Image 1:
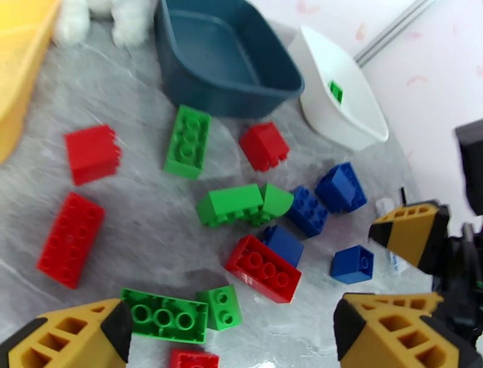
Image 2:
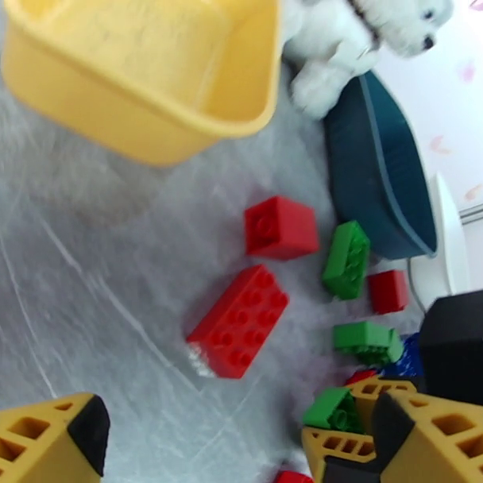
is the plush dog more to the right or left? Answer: right
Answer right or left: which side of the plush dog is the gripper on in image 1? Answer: right
